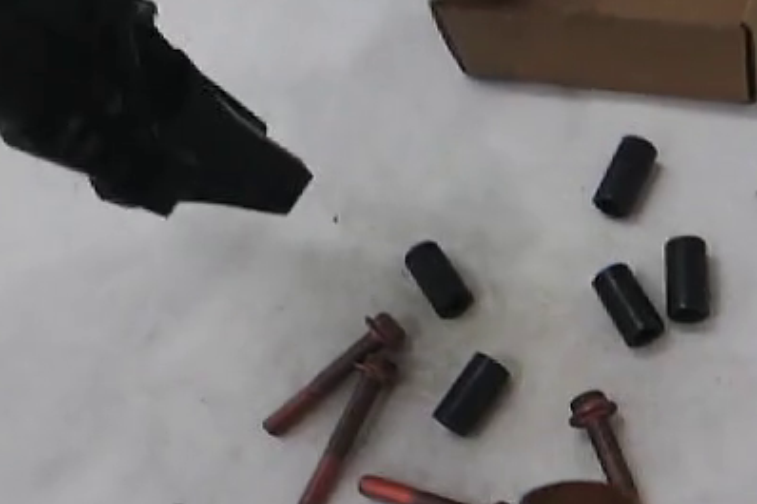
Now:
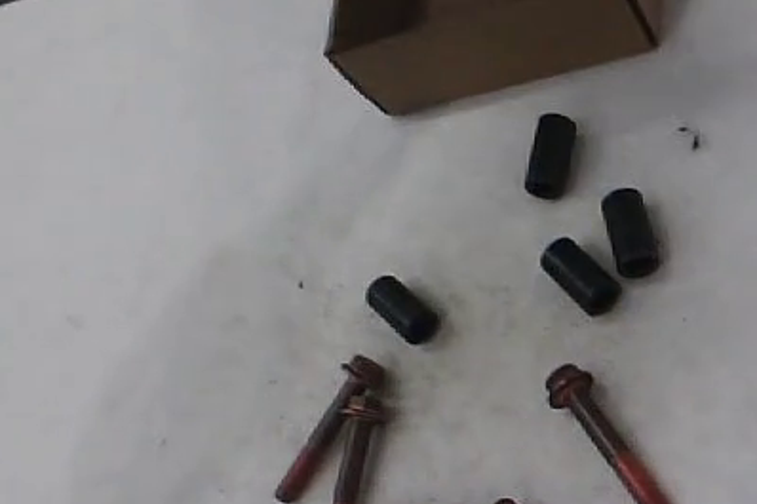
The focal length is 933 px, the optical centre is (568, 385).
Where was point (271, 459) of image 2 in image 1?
[265, 386]
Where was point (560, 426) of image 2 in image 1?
[570, 442]
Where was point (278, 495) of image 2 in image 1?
[266, 426]
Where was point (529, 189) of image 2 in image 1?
[596, 201]
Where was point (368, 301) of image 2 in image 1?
[405, 261]
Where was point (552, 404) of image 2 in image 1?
[572, 422]
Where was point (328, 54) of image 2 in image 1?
[432, 3]
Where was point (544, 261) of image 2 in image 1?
[599, 281]
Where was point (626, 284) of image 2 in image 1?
[669, 326]
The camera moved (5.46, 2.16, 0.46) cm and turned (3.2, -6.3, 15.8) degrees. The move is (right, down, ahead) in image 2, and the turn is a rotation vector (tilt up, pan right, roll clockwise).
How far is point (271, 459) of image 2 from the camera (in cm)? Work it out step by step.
Same point in image 1: (265, 386)
Lens distortion: small
Corrected for the turn = (265, 386) rotated by (-3.2, 6.3, -15.8) degrees = (391, 503)
Disparity in x = 391 - 271 = 120 px
Pixels from centre = 391 - 568 = -177 px
Depth = (focal length × move right - pixels from centre × move ahead) / disparity = (933 × 5.46 - (-177) × 0.46) / 120 = (5094.18 - (-81.42)) / 120 = 5175.6 / 120 = 43.1 cm
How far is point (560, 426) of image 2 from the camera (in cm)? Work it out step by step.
Same point in image 1: (570, 442)
Lens distortion: small
Corrected for the turn = (570, 442) rotated by (-3.2, 6.3, -15.8) degrees = (695, 478)
Disparity in x = 695 - 560 = 135 px
Pixels from centre = 695 - 568 = 127 px
Depth = (focal length × move right - pixels from centre × move ahead) / disparity = (933 × 5.46 - 127 × 0.46) / 135 = (5094.18 - 58.42) / 135 = 5035.76 / 135 = 37.3 cm
